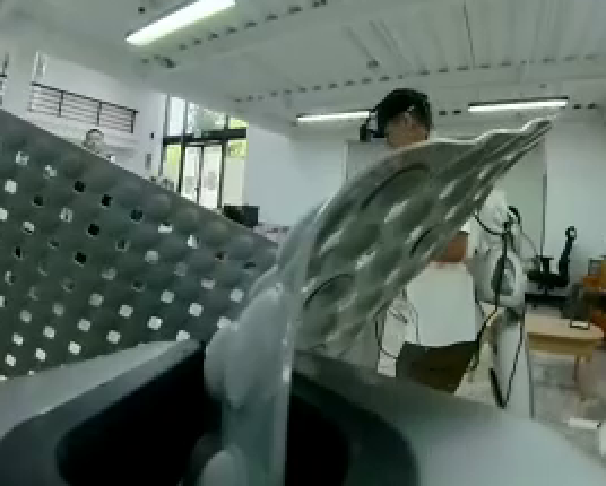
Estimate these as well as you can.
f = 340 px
Depth-wise, how much farther is point (480,371) than the mat seen at (55,267) in cm?
254.6 cm
Give me the depth of point (32,166). (in cm)
22.3 cm
What's nearer the camera in this picture, point (114,267) or point (498,105)?
point (114,267)
From this vantage point, how far off is point (215,288) in cm?
30.2 cm
How far from the camera would you say point (439,23) is in cm?
277.5 cm
depth of point (170,218)
(in cm)
28.2 cm
what is distance between the mat seen at (55,267) and point (114,267)
(in cm)
5.1 cm
